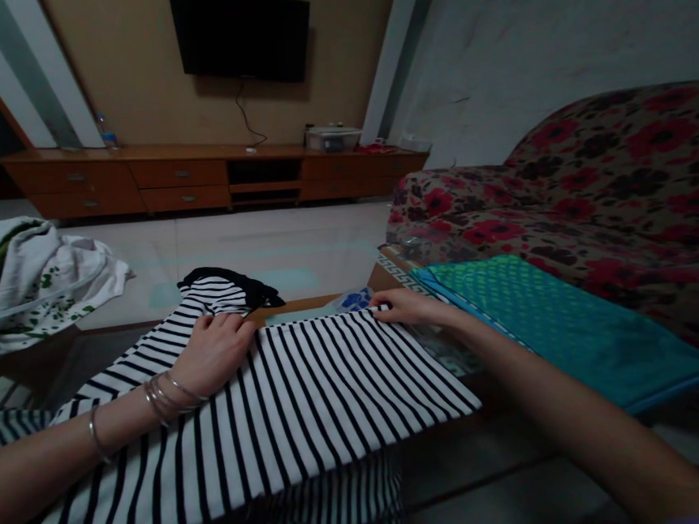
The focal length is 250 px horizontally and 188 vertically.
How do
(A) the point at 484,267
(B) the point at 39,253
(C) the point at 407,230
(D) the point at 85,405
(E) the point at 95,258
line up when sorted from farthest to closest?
(C) the point at 407,230 → (A) the point at 484,267 → (E) the point at 95,258 → (B) the point at 39,253 → (D) the point at 85,405

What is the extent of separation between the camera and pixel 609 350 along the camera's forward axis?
44.2cm

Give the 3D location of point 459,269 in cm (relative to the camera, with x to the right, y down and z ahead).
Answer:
(21.3, 2.0, 57.8)

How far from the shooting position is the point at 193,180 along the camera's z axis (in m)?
1.34

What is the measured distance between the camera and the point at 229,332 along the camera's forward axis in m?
0.29

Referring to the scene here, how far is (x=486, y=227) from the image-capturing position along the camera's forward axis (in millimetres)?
973

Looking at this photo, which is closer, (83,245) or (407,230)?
(83,245)

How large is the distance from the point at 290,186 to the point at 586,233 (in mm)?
1443

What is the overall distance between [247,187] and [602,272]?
5.319 ft

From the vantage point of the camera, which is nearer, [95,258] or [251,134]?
[95,258]

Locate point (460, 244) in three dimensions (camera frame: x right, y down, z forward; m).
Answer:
(0.374, -0.082, 1.005)

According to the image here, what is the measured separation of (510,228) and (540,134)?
0.70 metres

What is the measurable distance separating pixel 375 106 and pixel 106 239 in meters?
2.35

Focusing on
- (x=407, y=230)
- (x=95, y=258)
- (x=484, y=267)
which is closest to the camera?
(x=95, y=258)

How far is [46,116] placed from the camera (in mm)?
992

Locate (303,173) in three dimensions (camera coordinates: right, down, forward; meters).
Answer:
(-0.314, -0.778, 1.657)

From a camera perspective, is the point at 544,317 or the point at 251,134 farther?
the point at 251,134

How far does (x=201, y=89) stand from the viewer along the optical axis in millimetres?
1361

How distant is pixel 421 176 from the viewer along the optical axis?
3.646 ft

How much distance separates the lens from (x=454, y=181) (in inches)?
43.32

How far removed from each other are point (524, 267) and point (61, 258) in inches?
33.38

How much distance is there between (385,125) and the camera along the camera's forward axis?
7.093ft

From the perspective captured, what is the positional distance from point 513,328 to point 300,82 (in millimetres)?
2229
